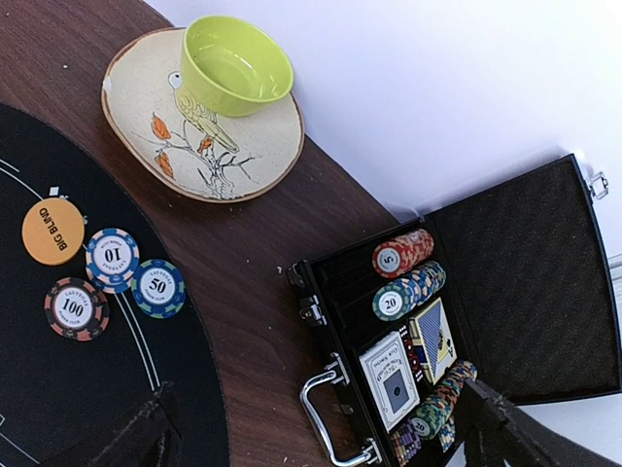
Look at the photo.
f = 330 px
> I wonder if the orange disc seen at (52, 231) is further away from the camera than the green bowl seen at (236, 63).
no
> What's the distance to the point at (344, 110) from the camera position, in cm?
34.6 cm
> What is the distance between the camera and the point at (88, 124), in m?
0.221 m
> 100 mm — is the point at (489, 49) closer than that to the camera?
no
